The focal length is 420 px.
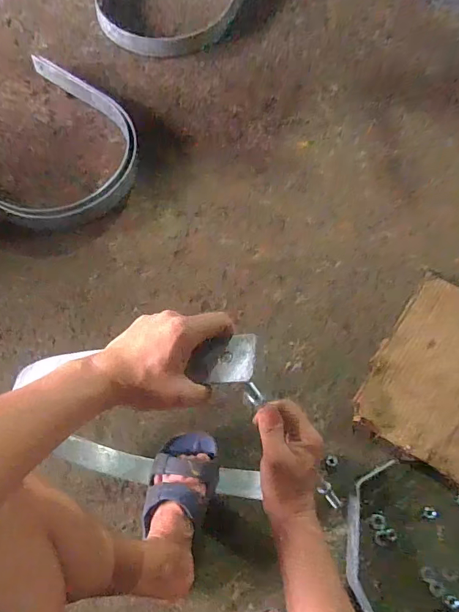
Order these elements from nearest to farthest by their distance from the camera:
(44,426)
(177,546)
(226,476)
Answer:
(44,426)
(177,546)
(226,476)

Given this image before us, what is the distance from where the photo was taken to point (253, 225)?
1023 millimetres

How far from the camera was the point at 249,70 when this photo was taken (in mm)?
1242

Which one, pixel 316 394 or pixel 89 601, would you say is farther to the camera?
pixel 316 394

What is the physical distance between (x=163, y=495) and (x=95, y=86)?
3.204 ft

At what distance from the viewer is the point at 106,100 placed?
109.8 cm

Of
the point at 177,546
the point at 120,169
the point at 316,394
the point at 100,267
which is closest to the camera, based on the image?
the point at 177,546

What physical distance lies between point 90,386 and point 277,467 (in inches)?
8.45

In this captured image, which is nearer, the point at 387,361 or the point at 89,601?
the point at 89,601

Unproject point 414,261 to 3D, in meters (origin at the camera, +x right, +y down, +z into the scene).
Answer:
(0.392, -0.086, 1.012)

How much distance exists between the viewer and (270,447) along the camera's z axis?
43.5 cm

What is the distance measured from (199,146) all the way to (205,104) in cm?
13.0

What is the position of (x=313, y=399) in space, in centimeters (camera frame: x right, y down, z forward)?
(16.1, 18.6, 83.8)

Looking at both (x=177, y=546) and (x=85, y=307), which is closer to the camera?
(x=177, y=546)

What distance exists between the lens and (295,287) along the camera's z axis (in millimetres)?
965

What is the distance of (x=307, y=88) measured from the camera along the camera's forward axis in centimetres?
122.1

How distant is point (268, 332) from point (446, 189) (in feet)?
1.888

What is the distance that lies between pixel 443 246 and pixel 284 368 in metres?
0.464

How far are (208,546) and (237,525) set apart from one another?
63mm

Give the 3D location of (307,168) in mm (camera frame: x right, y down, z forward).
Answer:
(176, -315, 1121)

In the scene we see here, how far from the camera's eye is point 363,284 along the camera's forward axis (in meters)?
0.981

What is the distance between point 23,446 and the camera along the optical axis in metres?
0.292

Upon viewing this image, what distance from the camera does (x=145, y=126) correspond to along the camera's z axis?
1.106 metres
